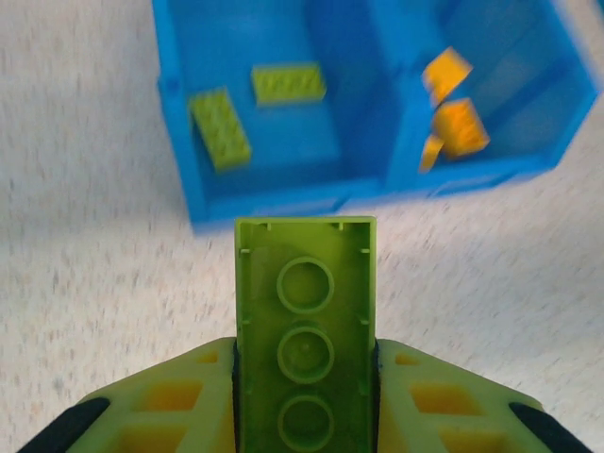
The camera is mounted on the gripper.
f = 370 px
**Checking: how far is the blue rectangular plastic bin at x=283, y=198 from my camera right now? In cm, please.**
25.7 centimetres

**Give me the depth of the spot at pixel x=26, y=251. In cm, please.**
26.7 centimetres

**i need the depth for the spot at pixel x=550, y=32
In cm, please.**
29.0 centimetres

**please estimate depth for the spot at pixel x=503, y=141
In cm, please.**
34.7 centimetres

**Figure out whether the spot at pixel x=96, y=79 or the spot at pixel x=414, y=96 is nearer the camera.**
the spot at pixel x=414, y=96

